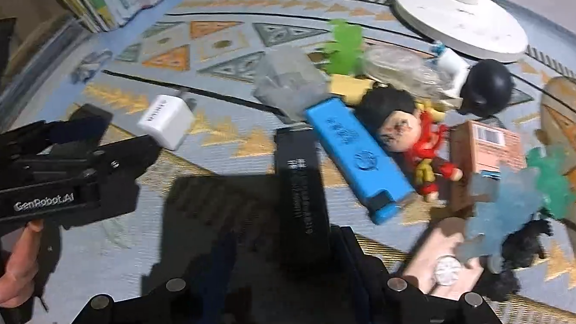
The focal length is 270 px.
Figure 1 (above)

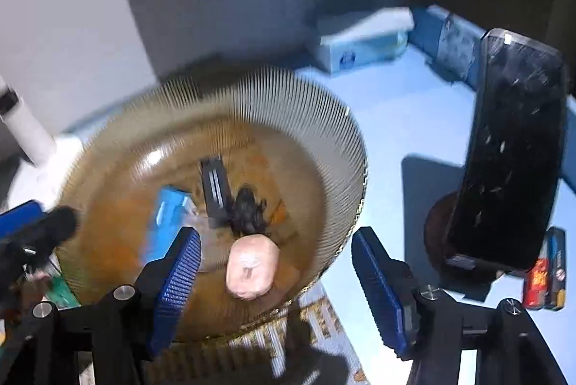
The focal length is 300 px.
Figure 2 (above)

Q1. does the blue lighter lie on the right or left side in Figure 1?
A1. right

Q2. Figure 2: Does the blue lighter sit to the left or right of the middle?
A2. left

